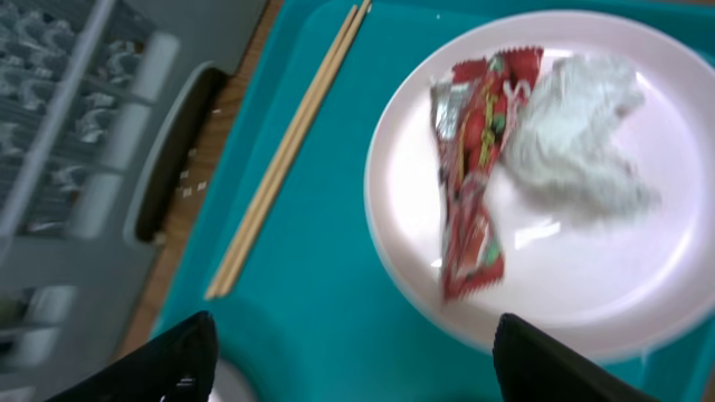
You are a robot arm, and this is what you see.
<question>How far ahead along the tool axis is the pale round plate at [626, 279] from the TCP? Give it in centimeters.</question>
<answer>7.5 cm</answer>
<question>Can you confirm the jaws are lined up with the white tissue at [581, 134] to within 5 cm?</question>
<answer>no</answer>
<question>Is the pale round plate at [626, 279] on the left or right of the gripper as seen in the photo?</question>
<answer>right</answer>
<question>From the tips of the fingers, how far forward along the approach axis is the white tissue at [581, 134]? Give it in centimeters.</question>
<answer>12.0 cm</answer>
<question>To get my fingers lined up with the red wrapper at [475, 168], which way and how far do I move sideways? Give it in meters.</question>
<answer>right by 0.063 m</answer>
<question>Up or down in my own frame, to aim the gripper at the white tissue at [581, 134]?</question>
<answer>up</answer>
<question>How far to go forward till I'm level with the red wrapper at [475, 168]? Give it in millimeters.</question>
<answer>109 mm</answer>
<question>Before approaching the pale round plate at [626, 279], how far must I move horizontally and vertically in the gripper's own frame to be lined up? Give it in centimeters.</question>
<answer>right by 13.5 cm / down by 3.9 cm</answer>
